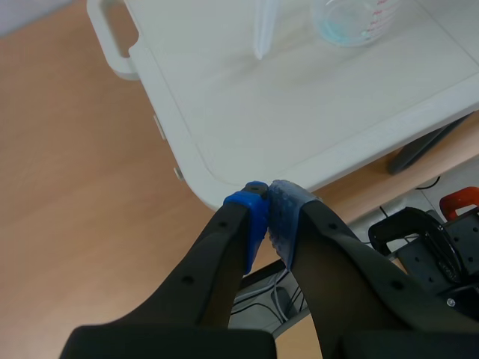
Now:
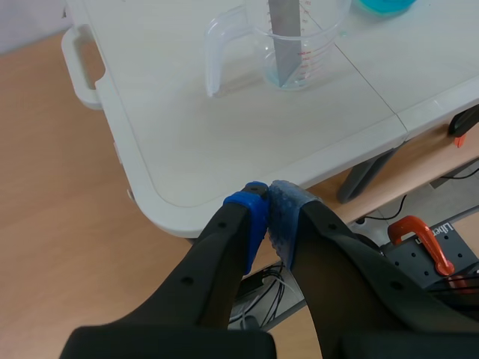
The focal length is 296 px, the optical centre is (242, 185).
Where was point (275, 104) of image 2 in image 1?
[333, 64]
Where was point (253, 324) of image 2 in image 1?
[284, 295]
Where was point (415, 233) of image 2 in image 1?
[476, 206]
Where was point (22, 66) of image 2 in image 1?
[44, 40]
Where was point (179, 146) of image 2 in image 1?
[227, 117]
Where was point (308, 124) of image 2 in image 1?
[374, 86]
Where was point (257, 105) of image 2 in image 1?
[313, 67]
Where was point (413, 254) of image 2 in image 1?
[475, 229]
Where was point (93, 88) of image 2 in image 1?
[127, 56]
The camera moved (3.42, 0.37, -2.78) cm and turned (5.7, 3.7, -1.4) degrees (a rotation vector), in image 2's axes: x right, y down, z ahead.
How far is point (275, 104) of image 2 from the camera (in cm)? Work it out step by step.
Same point in image 1: (333, 64)
Lens distortion: small
With the camera's turn undone = (333, 64) rotated by (-5.7, -3.7, 1.4) degrees = (312, 101)
Parallax in x = 312 - 275 = 37 px
Pixels from centre = 312 - 242 = 70 px
Depth = (focal length · move right - pixels from centre · move ahead) / parallax = (296 · 3.42 - 70 · (-2.78)) / 37 = (1012.32 - (-194.6)) / 37 = 1206.92 / 37 = 32.6 cm
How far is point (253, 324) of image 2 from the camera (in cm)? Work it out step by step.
Same point in image 1: (284, 295)
Lens distortion: small
With the camera's turn undone = (284, 295) rotated by (-5.7, -3.7, 1.4) degrees = (263, 330)
Parallax in x = 263 - 253 = 10 px
Pixels from centre = 263 - 242 = 21 px
Depth = (focal length · move right - pixels from centre · move ahead) / parallax = (296 · 3.42 - 21 · (-2.78)) / 10 = (1012.32 - (-58.38)) / 10 = 1070.7 / 10 = 107.1 cm
